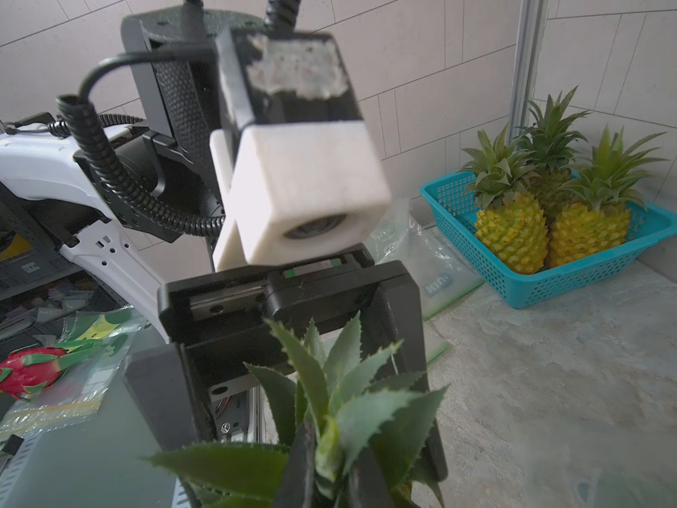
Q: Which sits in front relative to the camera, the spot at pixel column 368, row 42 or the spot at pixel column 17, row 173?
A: the spot at pixel column 17, row 173
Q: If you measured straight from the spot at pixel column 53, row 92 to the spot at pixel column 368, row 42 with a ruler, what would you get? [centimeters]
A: 60.6 centimeters
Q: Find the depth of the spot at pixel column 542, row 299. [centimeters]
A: 50.5 centimeters
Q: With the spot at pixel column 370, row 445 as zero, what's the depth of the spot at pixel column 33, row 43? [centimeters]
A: 42.1 centimeters
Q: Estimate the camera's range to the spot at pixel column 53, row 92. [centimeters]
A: 53.2 centimeters
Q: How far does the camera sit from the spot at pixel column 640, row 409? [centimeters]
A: 37.0 centimeters
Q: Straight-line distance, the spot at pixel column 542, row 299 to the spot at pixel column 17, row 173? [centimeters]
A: 69.9 centimeters
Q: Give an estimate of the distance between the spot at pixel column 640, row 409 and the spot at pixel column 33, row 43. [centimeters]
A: 106.4 centimeters
